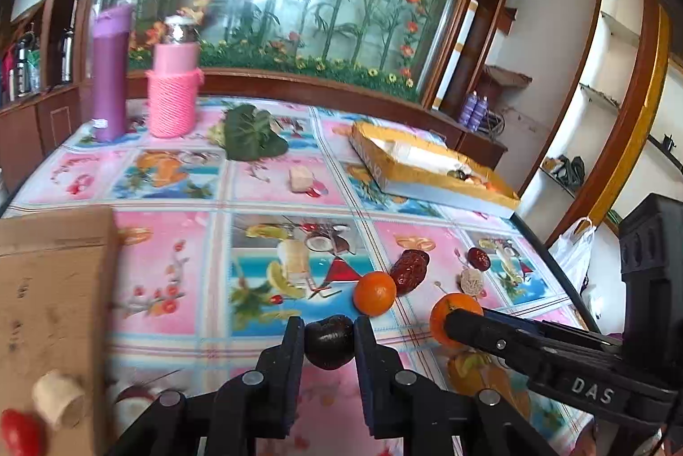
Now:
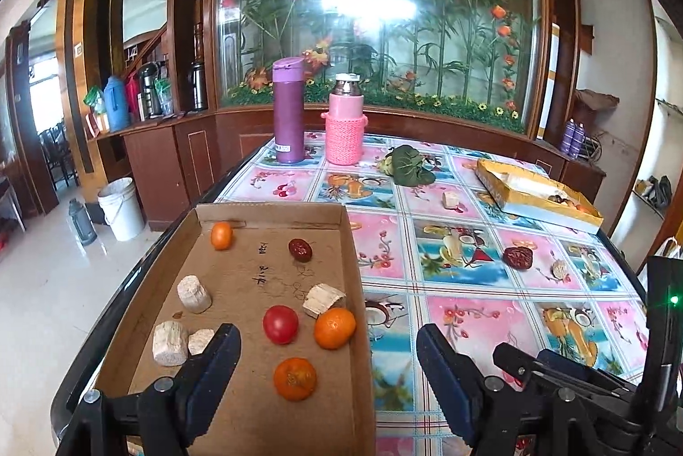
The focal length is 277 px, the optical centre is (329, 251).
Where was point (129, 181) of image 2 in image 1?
out of view
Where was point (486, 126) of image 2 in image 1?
[375, 92]
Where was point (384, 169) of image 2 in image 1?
[216, 139]
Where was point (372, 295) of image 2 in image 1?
[139, 374]
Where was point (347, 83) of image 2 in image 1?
[179, 27]
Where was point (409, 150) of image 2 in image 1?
[250, 111]
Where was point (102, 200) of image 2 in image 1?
out of view
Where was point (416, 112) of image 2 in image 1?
[294, 75]
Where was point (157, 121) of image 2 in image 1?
[22, 100]
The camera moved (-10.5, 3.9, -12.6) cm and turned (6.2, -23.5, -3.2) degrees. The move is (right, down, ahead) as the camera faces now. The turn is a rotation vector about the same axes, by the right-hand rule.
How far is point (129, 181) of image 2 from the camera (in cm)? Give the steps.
Match in image 1: out of view, so can't triangulate
Depth by eye ~ 150.3 cm
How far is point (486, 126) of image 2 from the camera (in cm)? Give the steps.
Match in image 1: (375, 92)
Lens distortion: too large to triangulate
Depth by eye ~ 120.7 cm
